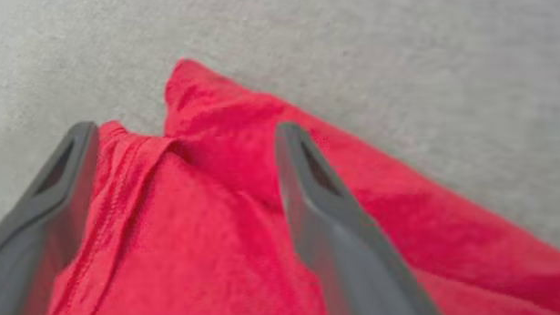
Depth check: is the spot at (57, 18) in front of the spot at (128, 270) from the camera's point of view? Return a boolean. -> false
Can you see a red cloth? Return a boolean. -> true
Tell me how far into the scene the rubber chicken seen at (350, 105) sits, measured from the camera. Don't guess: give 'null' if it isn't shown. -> null
